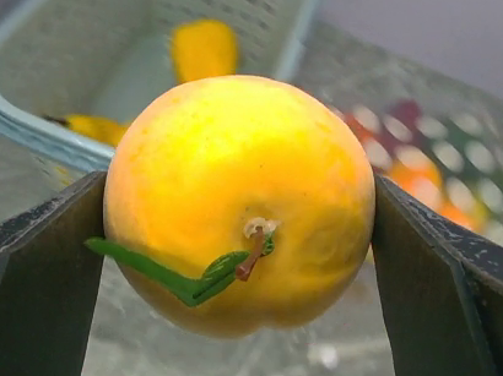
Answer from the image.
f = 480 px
- the yellow fruit near (x=228, y=154) real width: 7.3 cm.
